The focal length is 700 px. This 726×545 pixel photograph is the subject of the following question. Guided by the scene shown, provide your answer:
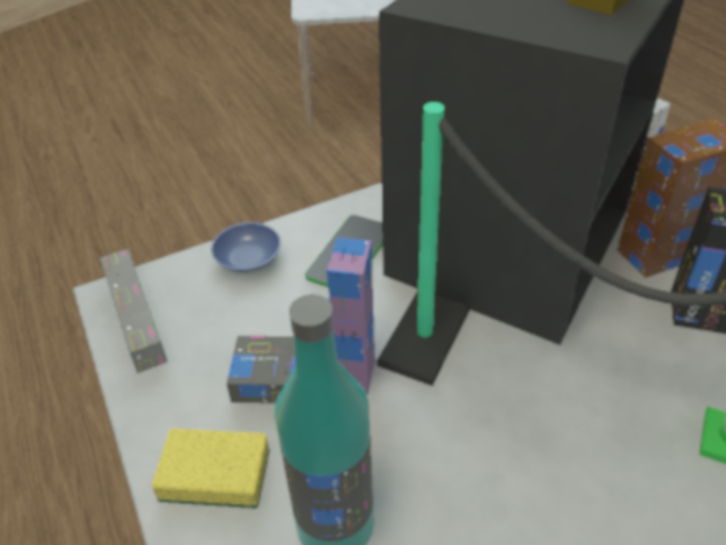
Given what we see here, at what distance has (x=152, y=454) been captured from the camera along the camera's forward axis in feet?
2.473

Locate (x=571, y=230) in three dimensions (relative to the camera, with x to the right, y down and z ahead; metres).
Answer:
(0.217, -0.044, 0.727)

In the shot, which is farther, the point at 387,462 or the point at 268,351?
the point at 268,351

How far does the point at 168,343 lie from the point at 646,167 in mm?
622

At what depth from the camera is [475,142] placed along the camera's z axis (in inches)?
28.37

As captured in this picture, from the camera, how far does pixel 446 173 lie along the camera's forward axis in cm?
76.8

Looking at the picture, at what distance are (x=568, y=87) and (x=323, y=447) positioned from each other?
1.249ft

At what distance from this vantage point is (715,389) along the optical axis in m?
0.792

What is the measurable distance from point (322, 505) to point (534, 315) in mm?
365

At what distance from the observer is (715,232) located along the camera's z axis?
2.470ft

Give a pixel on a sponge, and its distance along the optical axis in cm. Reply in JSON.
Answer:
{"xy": [211, 469], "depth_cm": 70.4}

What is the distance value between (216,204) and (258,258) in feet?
5.010

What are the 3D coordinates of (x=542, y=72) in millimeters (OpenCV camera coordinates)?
(164, -183, 632)

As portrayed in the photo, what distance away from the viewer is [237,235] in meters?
0.986

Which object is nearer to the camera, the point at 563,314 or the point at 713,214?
the point at 713,214

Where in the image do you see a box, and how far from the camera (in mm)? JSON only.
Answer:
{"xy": [353, 307], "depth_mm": 703}

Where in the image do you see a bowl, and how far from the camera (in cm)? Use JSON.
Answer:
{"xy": [245, 247], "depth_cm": 98.1}

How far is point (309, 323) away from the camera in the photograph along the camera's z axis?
47.6 centimetres

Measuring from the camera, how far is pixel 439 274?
87.7 centimetres

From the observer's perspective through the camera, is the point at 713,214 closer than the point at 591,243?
Yes
